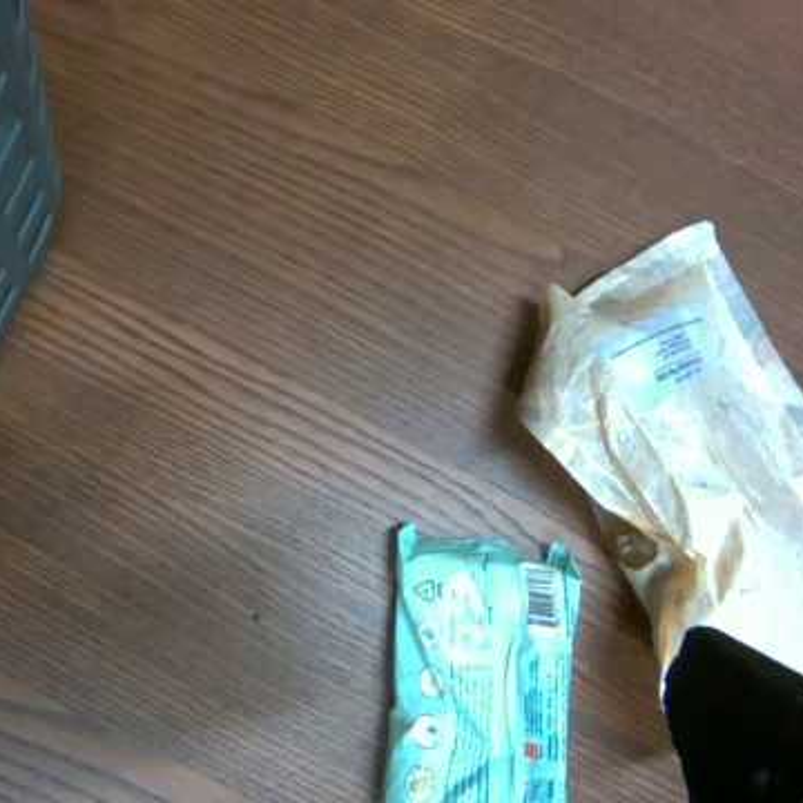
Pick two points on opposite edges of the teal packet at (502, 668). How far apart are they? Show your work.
Physical size ≈ 7.0 cm
Endpoints: (396, 663), (569, 672)
Size in the image = sqrt((569 - 396)^2 + (672 - 663)^2) = 173 px
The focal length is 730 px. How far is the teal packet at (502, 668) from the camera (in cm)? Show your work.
Depth = focal length * physical size / size in the image = 730 * 7.0 / 173 = 29.5 cm
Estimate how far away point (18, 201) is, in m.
0.244
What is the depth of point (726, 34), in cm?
38.8
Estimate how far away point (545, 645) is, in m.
0.292
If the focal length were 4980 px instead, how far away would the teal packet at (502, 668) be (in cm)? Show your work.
Depth = focal length * physical size / size in the image = 4980 * 7.0 / 173 = 201.5 cm
